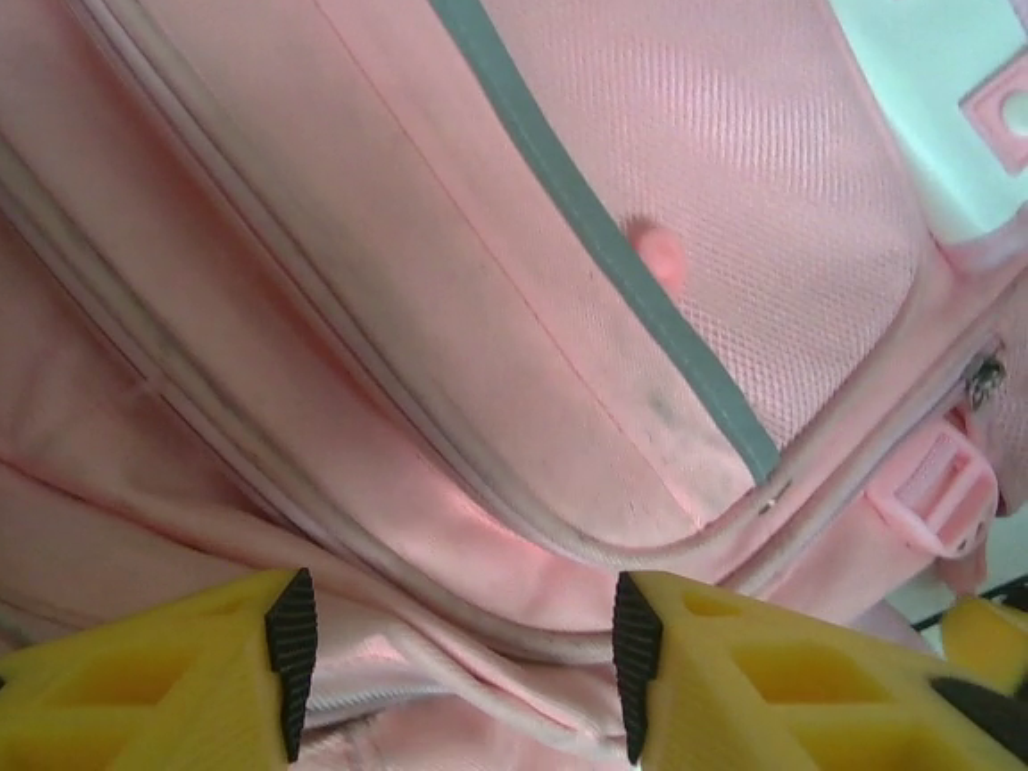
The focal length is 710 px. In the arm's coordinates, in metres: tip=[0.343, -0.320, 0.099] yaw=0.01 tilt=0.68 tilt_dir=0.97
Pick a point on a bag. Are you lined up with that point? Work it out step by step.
Bag: at (745, 306)
Going straight down, the gripper lands at: (377, 553)
Offset right in the image ≈ 0.085 m
Offset up in the image ≈ 0.049 m
Image right, in the arm's axes = (cos(yaw), sin(yaw)) = (cos(0.01), sin(0.01)) = (1.000, 0.010)
Image up, in the arm's axes = (-sin(yaw), cos(yaw)) = (-0.010, 1.000)
Move = offset right × image right + offset up × image up = 0.085 × (1.000, 0.010) + 0.049 × (-0.010, 1.000) = (0.085, 0.050) m
Goal = tip + move = (0.343, -0.320) + (0.085, 0.050) = (0.428, -0.270) m
Distance to move = √(0.085² + 0.050²) = 0.099 m
Lined up (within 0.02 m)? 0.099 ≥ 0.02, so no
